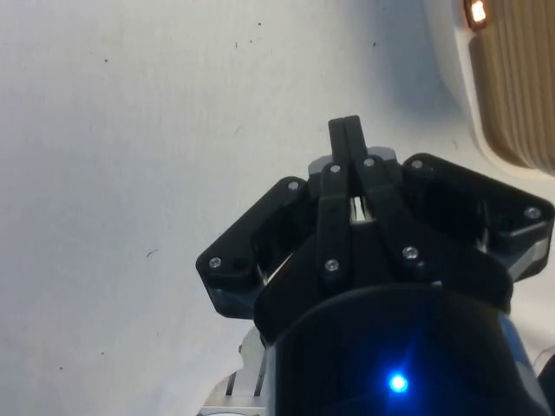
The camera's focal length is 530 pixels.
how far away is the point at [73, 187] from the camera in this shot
Its depth is about 54.8 centimeters.
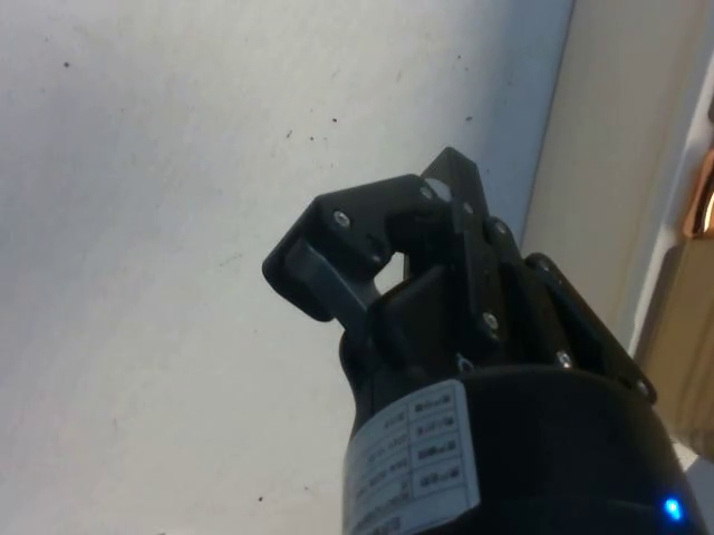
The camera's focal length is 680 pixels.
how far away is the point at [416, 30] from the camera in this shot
Its depth is about 39.1 centimeters.
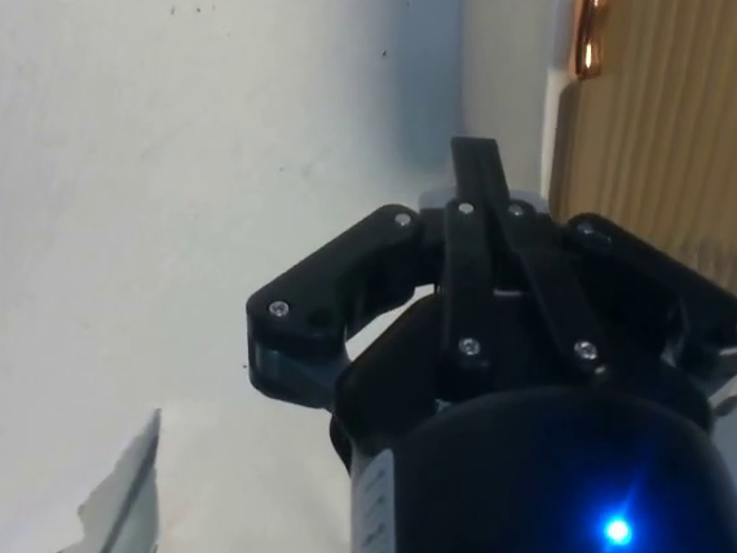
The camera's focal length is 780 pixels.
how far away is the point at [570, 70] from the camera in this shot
Its depth is about 36.1 centimeters.
